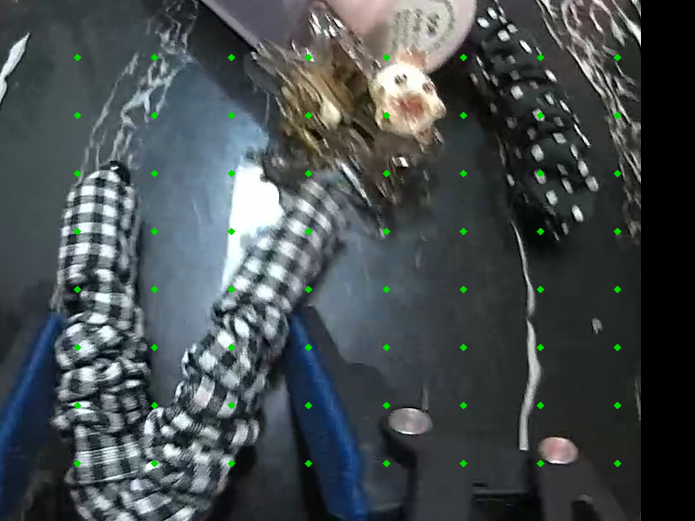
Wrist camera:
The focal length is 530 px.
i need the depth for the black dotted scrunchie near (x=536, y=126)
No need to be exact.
14 cm.
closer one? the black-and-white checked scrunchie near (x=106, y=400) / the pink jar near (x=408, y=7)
The black-and-white checked scrunchie.
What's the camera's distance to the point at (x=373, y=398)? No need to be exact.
9 cm.
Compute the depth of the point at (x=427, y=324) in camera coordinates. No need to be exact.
14 cm.
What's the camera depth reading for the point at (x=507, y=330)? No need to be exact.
14 cm.
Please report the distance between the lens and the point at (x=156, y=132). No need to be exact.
16 cm.
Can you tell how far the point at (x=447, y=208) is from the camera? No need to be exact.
15 cm.
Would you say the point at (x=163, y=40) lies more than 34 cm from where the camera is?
No.
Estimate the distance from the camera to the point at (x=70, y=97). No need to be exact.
16 cm.
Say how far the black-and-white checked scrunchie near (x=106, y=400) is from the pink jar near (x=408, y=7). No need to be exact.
13 cm.
